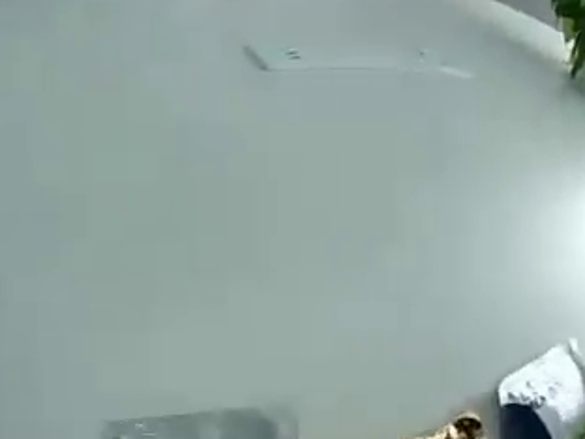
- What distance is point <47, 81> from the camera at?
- 12.6in
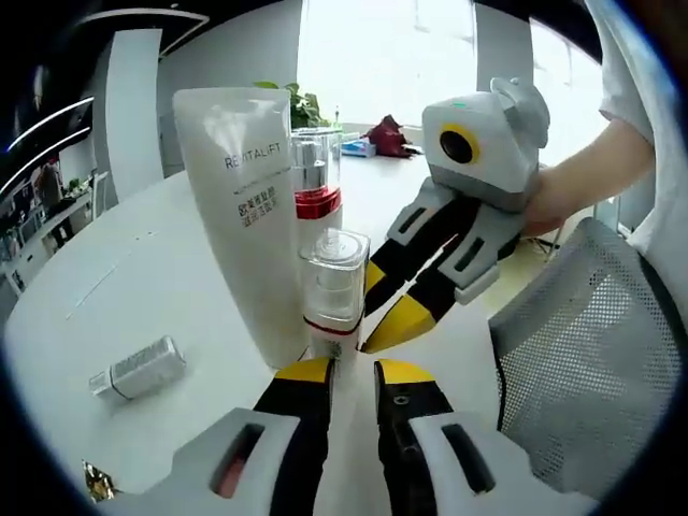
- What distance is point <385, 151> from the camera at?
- 38.6in
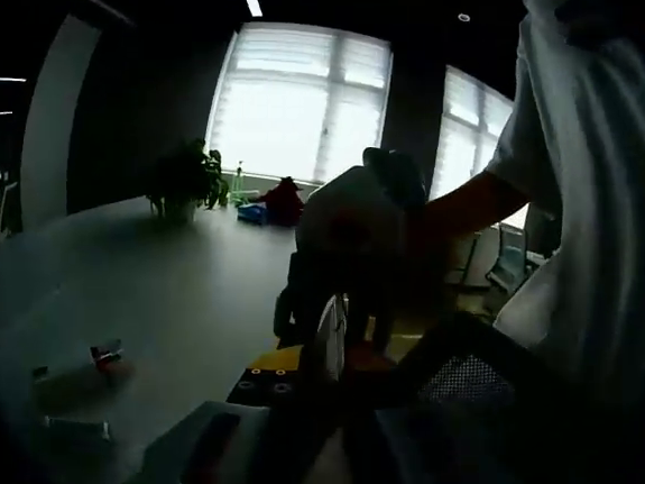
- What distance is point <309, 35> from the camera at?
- 74.2in
